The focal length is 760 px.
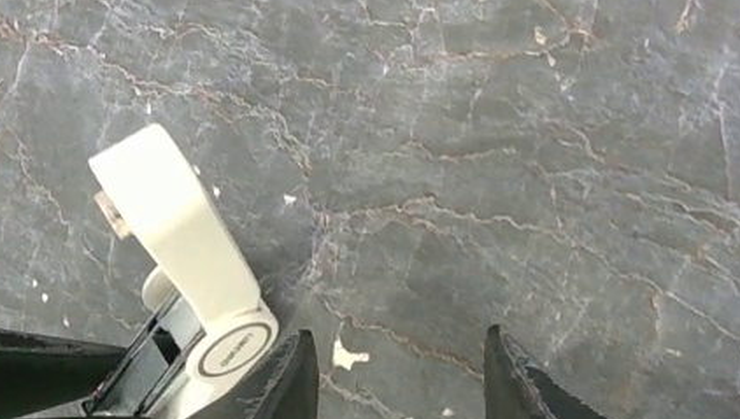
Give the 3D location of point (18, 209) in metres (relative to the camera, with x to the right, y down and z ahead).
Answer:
(-0.121, 0.000, 0.267)

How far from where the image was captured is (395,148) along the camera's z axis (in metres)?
0.195

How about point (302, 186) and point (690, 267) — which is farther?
point (302, 186)

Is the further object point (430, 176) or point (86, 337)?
point (86, 337)

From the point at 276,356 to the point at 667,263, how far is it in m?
0.086

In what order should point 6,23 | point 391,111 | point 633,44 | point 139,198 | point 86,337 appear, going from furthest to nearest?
point 6,23
point 86,337
point 391,111
point 633,44
point 139,198

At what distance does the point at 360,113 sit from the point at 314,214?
2.9 centimetres

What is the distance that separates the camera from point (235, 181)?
220 mm

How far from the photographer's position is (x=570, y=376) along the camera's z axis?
163 millimetres

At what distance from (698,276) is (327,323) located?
3.61 inches

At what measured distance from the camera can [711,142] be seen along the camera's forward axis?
0.157 metres

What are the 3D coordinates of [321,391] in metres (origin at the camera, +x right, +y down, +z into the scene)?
(-0.012, 0.047, 0.194)

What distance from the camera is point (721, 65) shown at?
159 millimetres

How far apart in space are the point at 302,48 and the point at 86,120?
0.282ft

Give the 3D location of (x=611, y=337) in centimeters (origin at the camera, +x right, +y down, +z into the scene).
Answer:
(5.2, 2.8, 16.0)

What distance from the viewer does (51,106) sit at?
0.266m

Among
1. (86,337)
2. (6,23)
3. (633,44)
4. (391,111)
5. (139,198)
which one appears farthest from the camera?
(6,23)

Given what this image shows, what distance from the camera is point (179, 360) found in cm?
19.7

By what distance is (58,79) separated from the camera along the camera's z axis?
0.267 meters

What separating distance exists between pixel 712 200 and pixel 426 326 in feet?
0.232

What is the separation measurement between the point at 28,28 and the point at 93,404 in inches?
5.72

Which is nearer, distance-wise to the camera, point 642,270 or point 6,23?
point 642,270

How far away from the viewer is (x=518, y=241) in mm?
175
